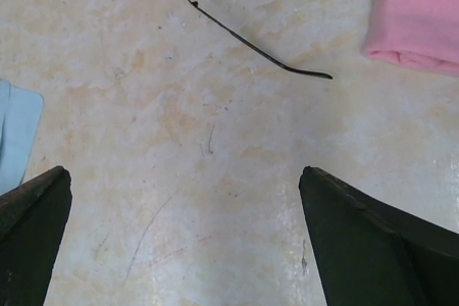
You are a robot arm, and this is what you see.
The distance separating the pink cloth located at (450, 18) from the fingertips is 0.229 m.
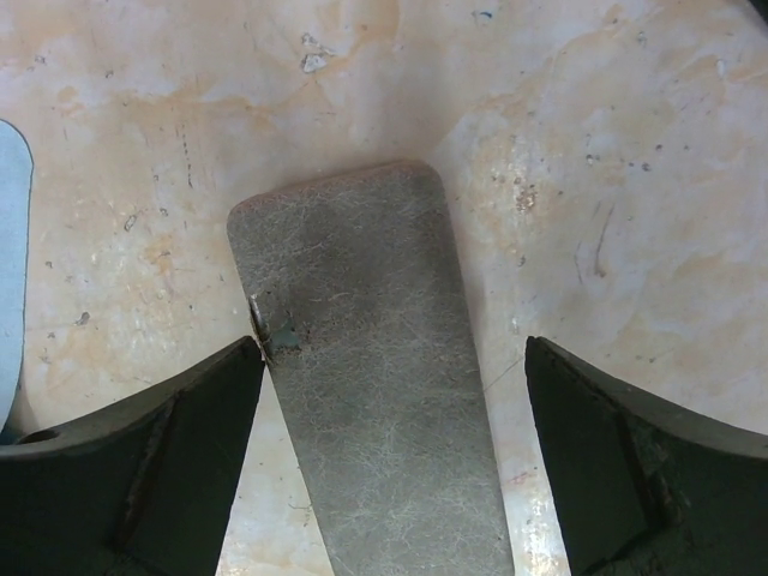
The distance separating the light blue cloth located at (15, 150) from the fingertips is 0.147 m.
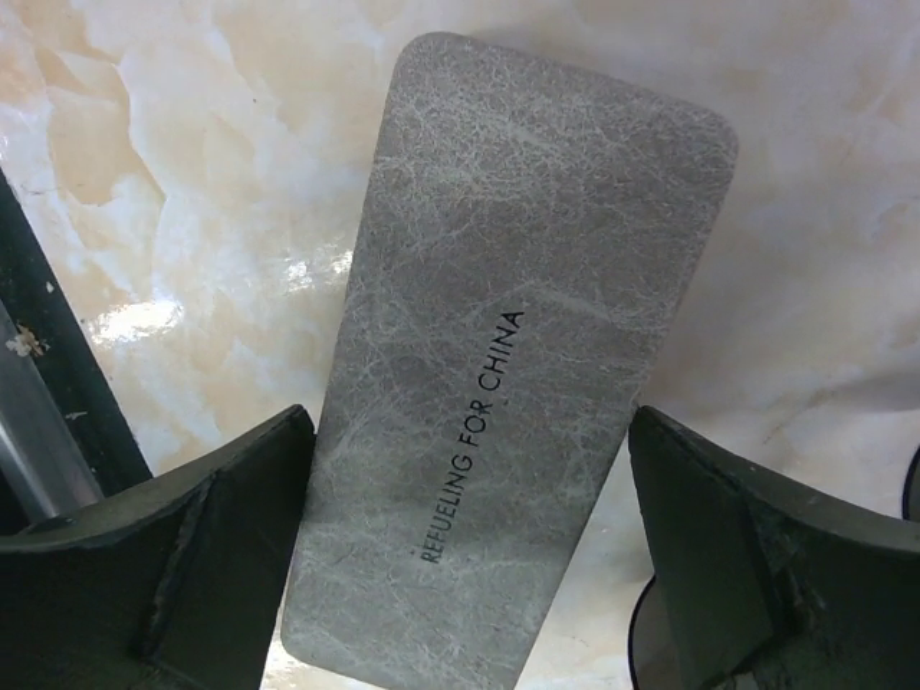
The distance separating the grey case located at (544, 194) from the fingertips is 0.067 m.
